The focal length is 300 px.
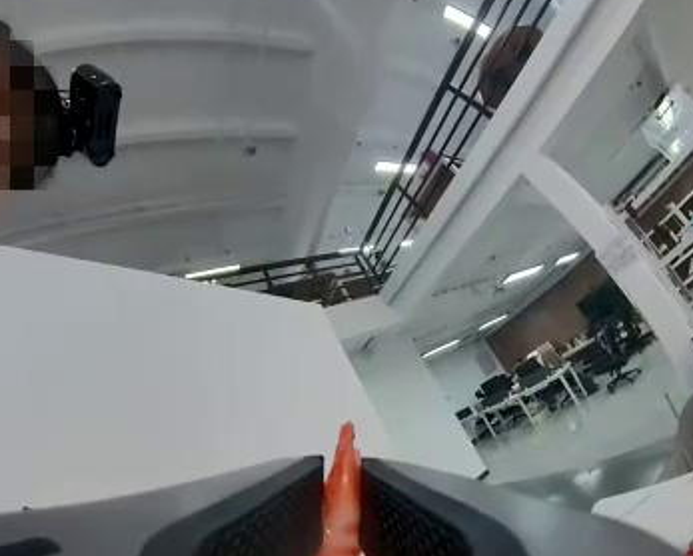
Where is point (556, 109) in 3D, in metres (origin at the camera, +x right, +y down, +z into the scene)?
(1.542, -1.298, 1.854)

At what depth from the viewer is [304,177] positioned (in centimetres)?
549.3

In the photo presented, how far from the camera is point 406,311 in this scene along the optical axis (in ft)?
12.465

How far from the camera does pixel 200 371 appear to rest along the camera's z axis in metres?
1.173

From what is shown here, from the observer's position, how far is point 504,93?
2519mm

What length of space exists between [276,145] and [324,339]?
14.131 ft

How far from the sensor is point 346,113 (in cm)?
443.6

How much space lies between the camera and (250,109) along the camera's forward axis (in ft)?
13.927

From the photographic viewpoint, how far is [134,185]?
4.185 m

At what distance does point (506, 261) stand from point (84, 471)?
5439 mm

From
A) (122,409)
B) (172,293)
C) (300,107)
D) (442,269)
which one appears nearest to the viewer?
(122,409)

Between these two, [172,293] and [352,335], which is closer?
[172,293]

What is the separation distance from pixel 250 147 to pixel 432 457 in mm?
5776

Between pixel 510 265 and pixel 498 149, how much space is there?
3.186m

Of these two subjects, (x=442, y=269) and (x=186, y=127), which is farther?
(x=186, y=127)

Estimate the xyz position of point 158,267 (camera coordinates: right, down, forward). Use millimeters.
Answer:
(-3889, -300, 5678)

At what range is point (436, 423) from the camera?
4469mm

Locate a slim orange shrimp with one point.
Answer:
(338,513)
